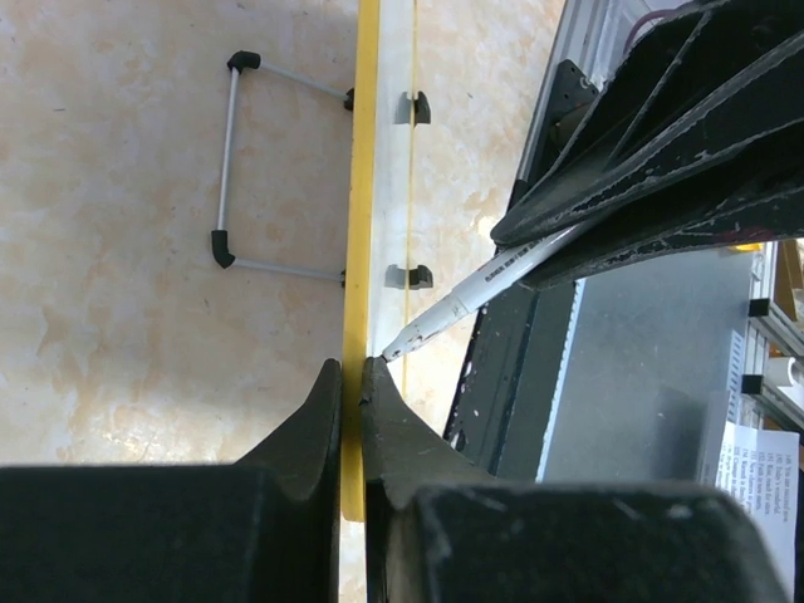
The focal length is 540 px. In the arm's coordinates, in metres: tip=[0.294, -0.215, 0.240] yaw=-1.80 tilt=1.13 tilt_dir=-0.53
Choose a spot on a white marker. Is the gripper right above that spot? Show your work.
White marker: at (514, 263)
Where the gripper would land: (167, 385)
Offset right in the image: about 0.043 m
Offset up in the image: about 0.032 m
Image right, in the arm's axes = (cos(yaw), sin(yaw)) = (cos(-1.80), sin(-1.80)) = (-0.227, -0.974)
Image up, in the arm's axes = (-sin(yaw), cos(yaw)) = (0.974, -0.227)
Move = offset right * image right + offset up * image up = 0.043 * (-0.227, -0.974) + 0.032 * (0.974, -0.227) = (0.021, -0.049) m
Goal = tip + move = (0.294, -0.215) + (0.021, -0.049) = (0.315, -0.264) m
Length of the move = sqrt(0.021^2 + (-0.049)^2) = 0.053 m
Lined up (within 0.02 m)? 0.053 >= 0.02, so no
